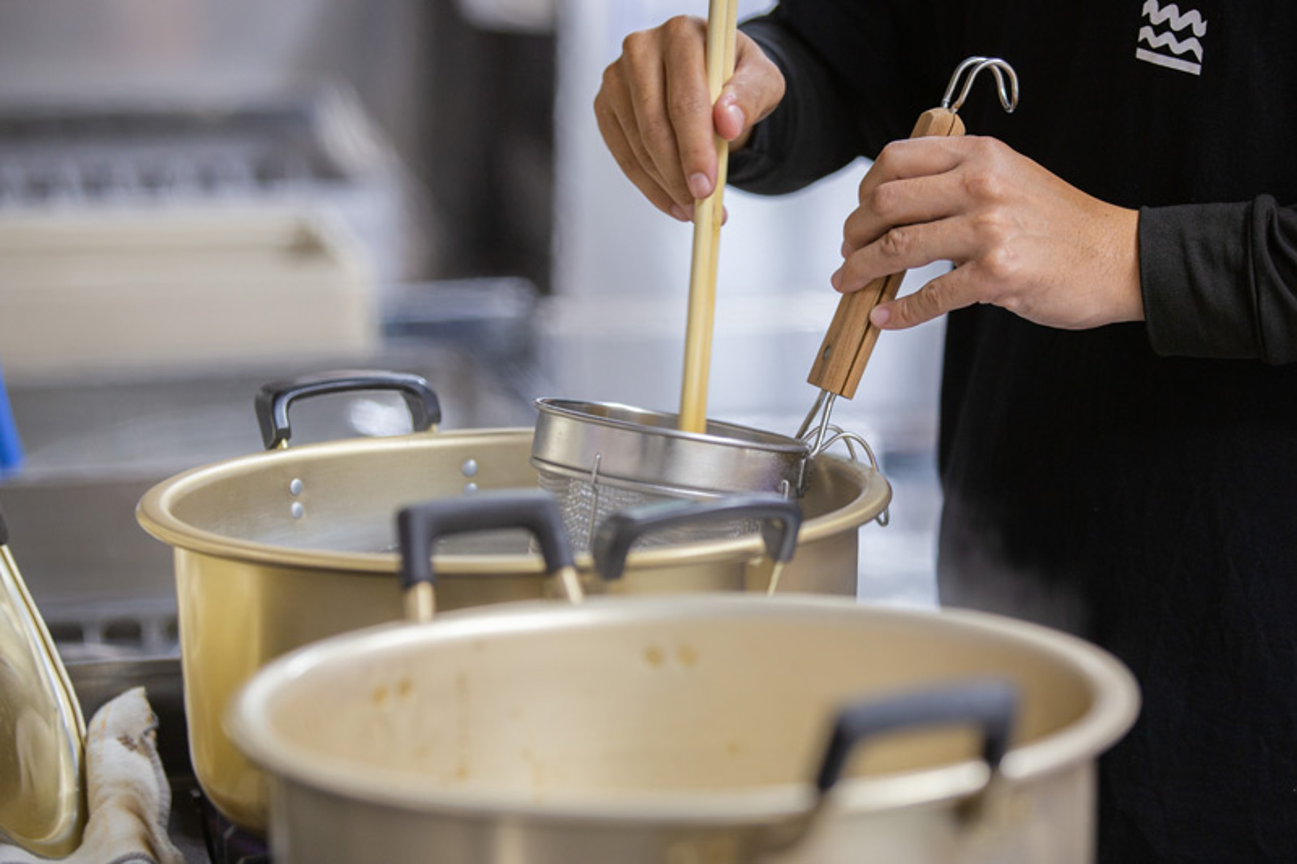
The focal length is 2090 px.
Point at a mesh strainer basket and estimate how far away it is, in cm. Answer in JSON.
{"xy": [655, 464], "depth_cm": 105.4}
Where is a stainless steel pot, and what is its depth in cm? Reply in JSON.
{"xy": [346, 563], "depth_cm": 92.9}
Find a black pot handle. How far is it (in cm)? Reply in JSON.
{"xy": [693, 514], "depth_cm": 89.5}
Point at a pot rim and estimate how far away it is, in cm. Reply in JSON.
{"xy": [684, 803], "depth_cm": 71.1}
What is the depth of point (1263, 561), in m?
1.215
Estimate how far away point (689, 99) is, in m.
1.198
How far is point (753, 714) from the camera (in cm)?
88.4
